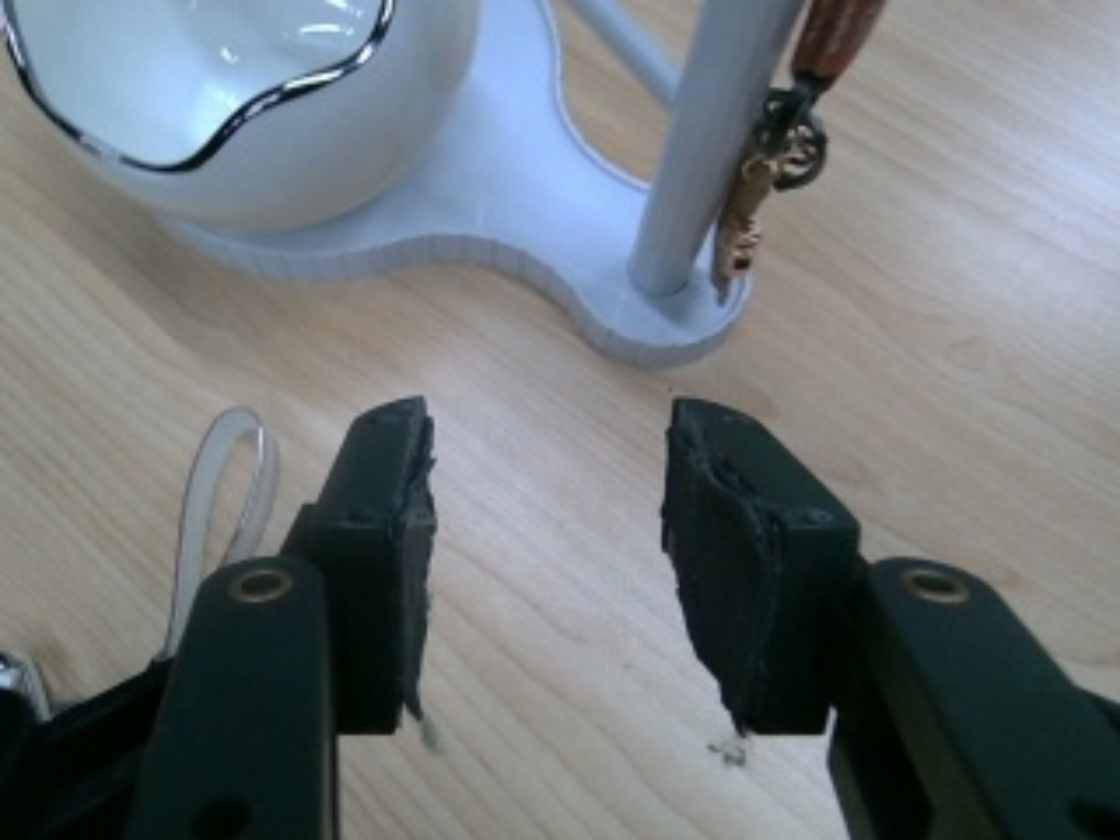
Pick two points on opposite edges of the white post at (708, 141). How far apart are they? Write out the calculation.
Real size ≈ 1.7 cm
Edges: (673, 127), (738, 153)
Apparent size = √((738 − 673)² + (153 − 127)²) = 70 px
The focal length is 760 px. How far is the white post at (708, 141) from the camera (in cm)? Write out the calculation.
Distance = focal length × real size / apparent size = 760 × 1.7 / 70 = 18.5 cm
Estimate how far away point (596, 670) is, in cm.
21.4
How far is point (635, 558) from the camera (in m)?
0.225
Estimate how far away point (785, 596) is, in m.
0.074
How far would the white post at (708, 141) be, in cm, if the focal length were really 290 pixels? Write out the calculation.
Distance = focal length × real size / apparent size = 290 × 1.7 / 70 = 7.0 cm
